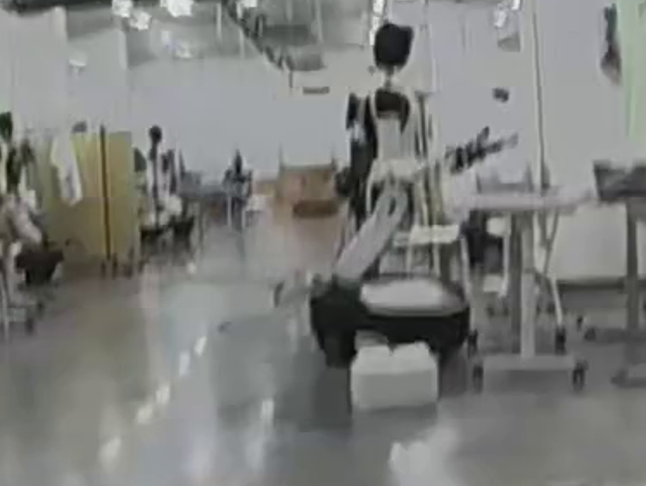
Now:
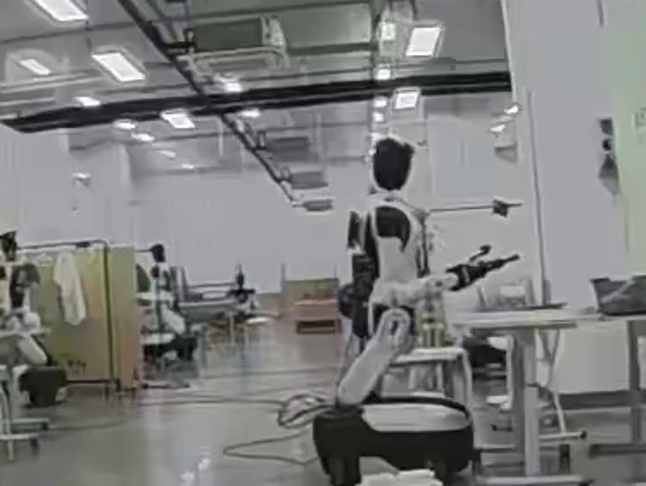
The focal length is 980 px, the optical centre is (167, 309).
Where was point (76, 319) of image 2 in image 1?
[73, 199]
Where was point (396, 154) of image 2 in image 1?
[396, 37]
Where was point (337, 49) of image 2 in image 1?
out of view
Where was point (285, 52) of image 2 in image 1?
out of view
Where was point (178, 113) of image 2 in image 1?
out of view
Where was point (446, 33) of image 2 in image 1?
out of view
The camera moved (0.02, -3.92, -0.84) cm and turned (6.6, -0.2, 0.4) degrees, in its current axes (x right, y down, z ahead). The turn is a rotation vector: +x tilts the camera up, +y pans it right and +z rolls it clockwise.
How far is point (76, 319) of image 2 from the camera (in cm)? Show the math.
In image 1: (73, 199)
Lens distortion: small
With the camera's turn undone = (73, 199) rotated by (-6.6, 0.2, -0.4) degrees = (77, 313)
Parallax in y = 313 - 319 = -6 px, too small to triangulate
Estimated depth: about 761.5 cm
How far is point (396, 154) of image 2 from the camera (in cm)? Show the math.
In image 1: (396, 37)
Lens distortion: too large to triangulate
Estimated depth: about 445.8 cm
